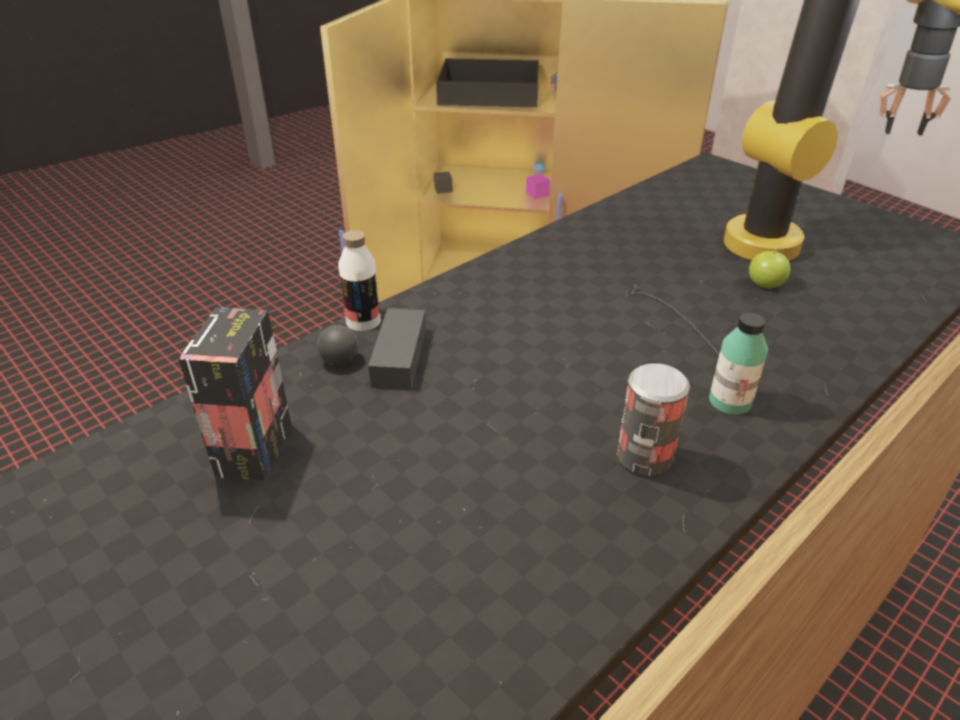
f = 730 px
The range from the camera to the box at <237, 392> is 775 millimeters.
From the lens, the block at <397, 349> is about 1001 millimeters away.
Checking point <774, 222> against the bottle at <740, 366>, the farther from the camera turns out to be point <774, 222>.
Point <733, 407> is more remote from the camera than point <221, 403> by 158 millimeters.
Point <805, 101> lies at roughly 1124 millimeters from the camera.
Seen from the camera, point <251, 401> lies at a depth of 797 millimeters.
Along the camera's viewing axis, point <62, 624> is 705 millimeters out.
